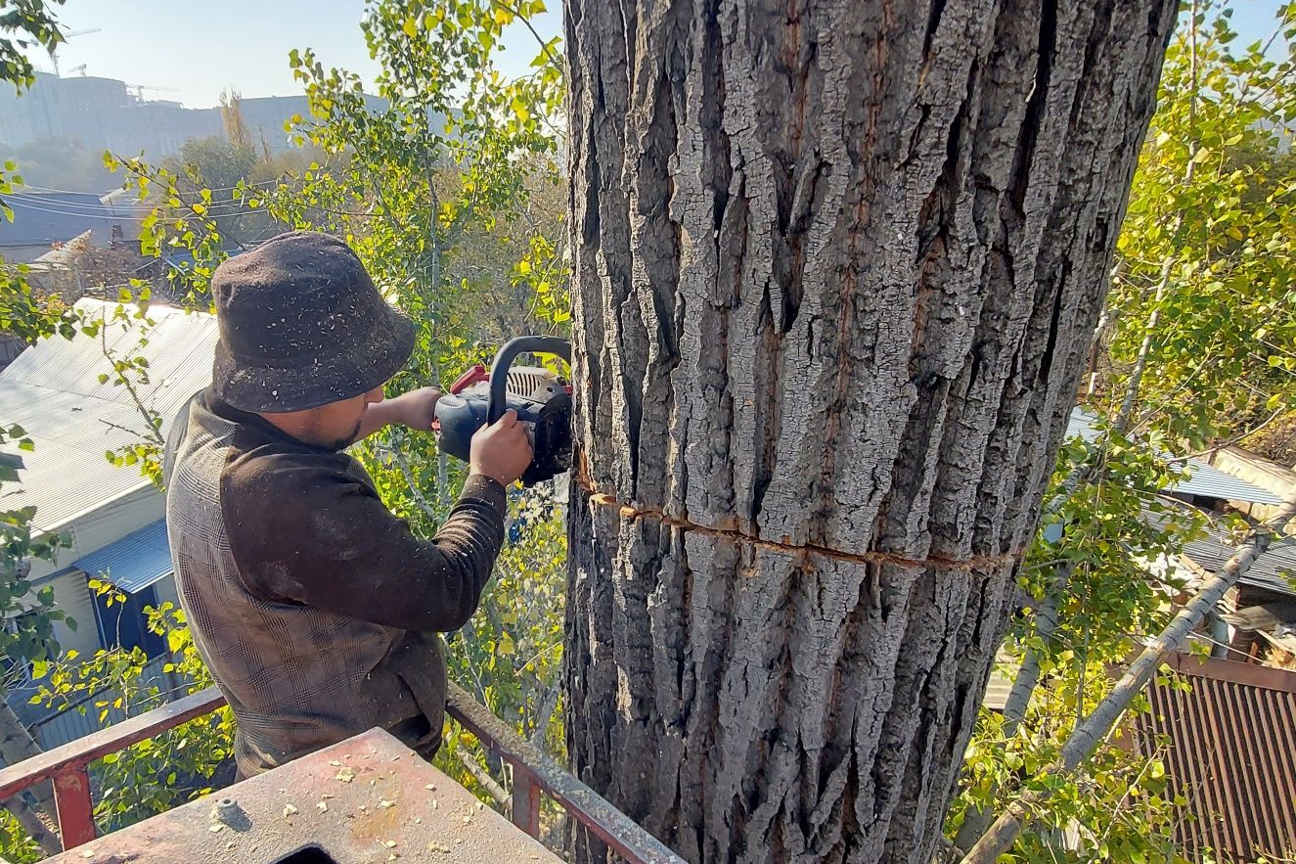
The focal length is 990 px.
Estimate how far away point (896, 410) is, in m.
1.116
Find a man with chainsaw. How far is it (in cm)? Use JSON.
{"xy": [318, 513], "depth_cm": 137.8}
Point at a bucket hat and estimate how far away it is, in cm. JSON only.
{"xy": [302, 325], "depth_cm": 146.3}
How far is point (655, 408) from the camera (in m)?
1.241
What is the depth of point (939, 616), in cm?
120.2
